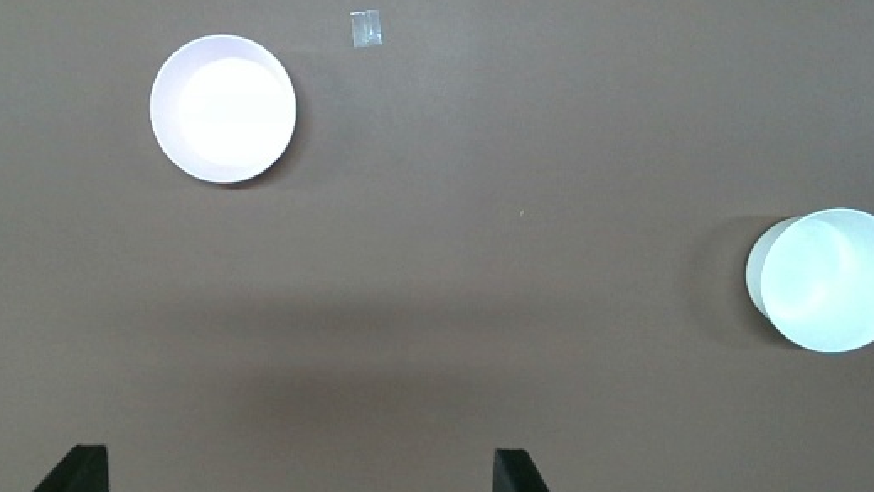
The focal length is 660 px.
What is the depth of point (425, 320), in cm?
57.7
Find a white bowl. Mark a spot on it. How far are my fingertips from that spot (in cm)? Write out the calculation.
Where the fingertips would meet: pixel (304, 461), depth ≈ 16.4 cm
White bowl: pixel (223, 98), depth ≈ 56.1 cm
Forward = object depth - fingertip depth = 56.1 - 16.4 = 39.7 cm
Right of the fingertips ≈ -9.5 cm
Down from the fingertips ≈ -16.2 cm
Straight-line distance = sqrt(forward^2 + right^2 + down^2) = sqrt(39.7^2 + (-9.5)^2 + (-16.2)^2) = 43.9 cm
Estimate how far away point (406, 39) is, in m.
0.551
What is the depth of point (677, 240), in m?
0.562
